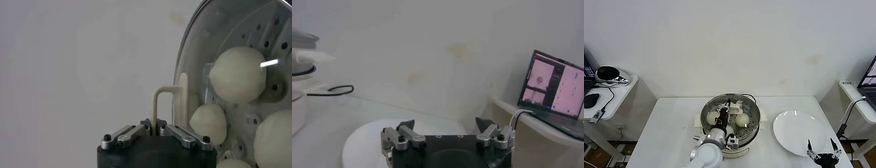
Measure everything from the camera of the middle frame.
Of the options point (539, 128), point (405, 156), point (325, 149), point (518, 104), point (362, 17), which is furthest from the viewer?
point (518, 104)

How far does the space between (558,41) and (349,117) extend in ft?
3.149

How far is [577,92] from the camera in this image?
27.60 inches

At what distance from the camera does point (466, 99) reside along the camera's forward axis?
0.719m

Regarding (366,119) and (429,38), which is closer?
(366,119)

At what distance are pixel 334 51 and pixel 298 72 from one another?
1.162ft

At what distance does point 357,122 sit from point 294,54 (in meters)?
0.266

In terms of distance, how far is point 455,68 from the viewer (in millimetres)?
681

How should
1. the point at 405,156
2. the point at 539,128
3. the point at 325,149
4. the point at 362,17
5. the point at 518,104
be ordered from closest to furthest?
the point at 405,156 < the point at 325,149 < the point at 539,128 < the point at 362,17 < the point at 518,104

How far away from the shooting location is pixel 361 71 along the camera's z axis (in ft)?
2.041

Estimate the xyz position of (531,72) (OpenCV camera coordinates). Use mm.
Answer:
(400, -60, 644)

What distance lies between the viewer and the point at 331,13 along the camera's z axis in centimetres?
55.9

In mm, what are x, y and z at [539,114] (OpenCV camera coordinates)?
(378, 104, 564)

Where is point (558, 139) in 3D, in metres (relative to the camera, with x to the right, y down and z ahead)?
(0.317, 0.140, 0.396)

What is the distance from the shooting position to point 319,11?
0.550 m

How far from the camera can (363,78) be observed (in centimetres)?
63.0

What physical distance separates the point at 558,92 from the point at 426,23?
0.668 metres

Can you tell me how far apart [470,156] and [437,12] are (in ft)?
2.021

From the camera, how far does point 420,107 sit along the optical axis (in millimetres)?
691

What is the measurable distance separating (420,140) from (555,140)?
0.424 meters

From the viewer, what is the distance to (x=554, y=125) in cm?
46.9

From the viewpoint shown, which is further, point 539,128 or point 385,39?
point 385,39

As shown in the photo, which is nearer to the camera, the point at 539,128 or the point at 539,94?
the point at 539,128
